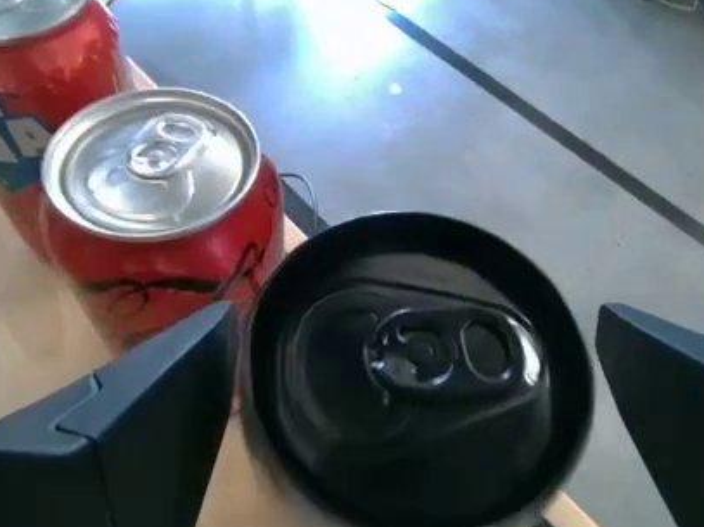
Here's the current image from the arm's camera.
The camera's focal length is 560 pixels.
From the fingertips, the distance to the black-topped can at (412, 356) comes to 2 cm.
